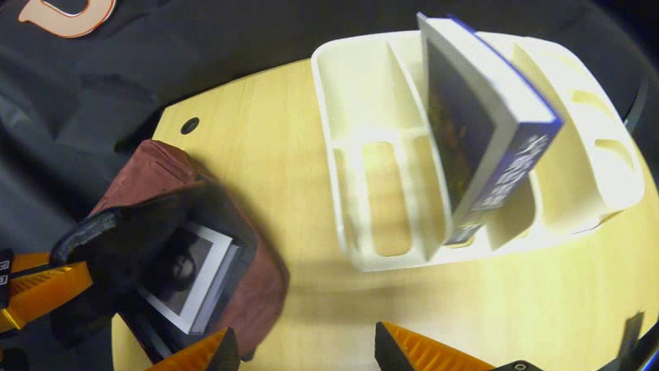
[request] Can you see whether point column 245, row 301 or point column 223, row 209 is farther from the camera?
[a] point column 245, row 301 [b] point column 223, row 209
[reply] [b] point column 223, row 209
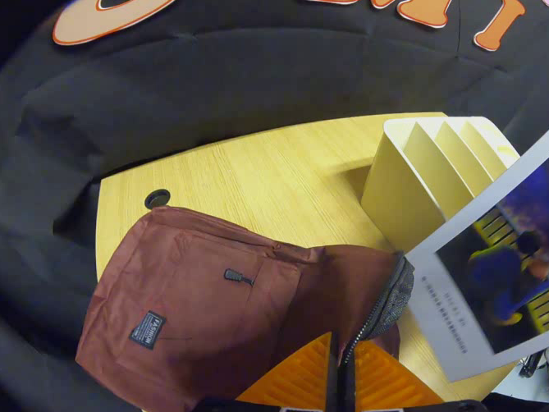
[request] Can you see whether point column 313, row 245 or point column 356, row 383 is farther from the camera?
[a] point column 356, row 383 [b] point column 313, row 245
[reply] [b] point column 313, row 245
